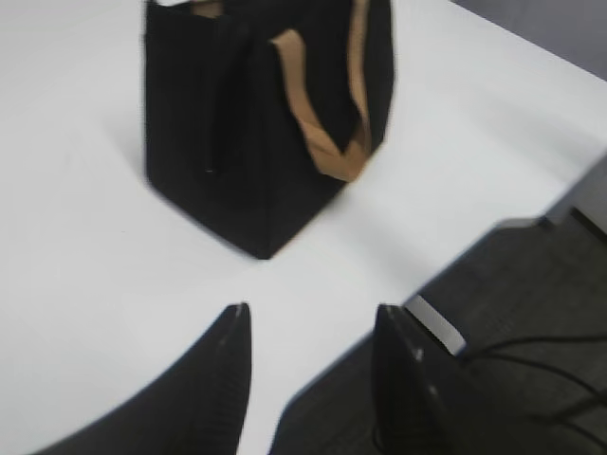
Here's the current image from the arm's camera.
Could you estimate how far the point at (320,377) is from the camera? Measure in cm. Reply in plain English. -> Around 34.2 cm.
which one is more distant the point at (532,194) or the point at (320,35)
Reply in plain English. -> Probably the point at (532,194).
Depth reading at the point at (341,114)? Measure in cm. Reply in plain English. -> Depth: 38.2 cm.
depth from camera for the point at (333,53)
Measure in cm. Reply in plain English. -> About 34.6 cm from the camera.
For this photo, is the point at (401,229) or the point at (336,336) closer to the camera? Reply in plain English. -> The point at (336,336), by the look of it.
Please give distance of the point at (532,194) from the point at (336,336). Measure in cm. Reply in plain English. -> Straight line: 27.5 cm.
